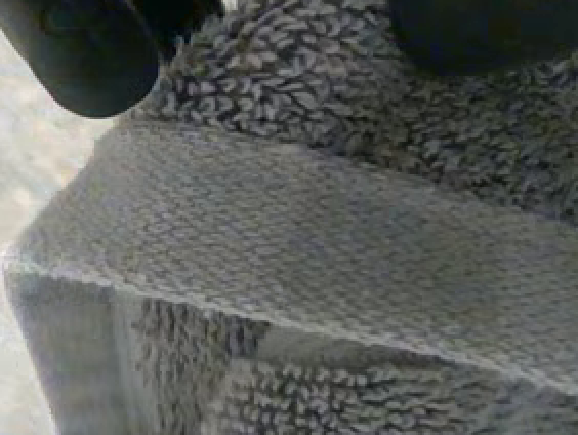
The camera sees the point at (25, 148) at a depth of 63.5 centimeters.
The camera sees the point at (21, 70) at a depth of 62.4 centimeters.
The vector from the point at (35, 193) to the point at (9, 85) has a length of 8.7 centimeters.
